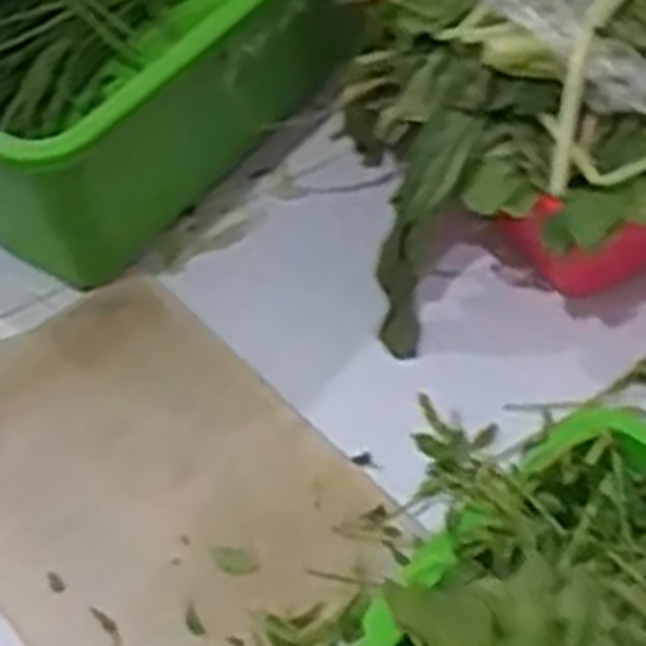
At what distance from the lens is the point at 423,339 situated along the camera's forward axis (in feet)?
2.394

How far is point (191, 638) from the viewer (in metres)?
0.609

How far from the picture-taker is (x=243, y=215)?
0.801 meters

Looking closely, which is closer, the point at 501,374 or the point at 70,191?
the point at 501,374

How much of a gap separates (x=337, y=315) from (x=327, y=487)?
0.203 meters

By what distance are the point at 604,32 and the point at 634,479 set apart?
26.2 centimetres

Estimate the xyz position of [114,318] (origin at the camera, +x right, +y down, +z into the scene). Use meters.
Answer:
(-0.129, -0.003, 0.746)

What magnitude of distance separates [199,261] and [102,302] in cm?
7.2

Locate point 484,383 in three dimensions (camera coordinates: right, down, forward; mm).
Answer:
(94, 35, 715)

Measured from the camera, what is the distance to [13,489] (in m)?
0.668

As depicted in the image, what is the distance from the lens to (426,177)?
679 mm

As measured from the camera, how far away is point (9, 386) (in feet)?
2.334

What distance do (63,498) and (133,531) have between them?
0.045 meters

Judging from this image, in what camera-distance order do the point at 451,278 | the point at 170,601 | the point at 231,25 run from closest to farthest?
the point at 170,601
the point at 231,25
the point at 451,278

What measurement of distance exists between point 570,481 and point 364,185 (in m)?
0.331

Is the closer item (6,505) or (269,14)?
(6,505)

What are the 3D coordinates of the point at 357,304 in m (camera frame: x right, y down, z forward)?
(0.023, -0.013, 0.842)

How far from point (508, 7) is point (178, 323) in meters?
0.268

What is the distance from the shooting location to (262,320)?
0.821m

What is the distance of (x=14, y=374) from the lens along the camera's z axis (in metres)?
0.718

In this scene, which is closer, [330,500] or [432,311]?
[330,500]

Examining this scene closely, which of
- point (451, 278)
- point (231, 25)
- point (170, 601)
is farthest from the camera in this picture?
point (451, 278)

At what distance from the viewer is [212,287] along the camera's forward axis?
797mm
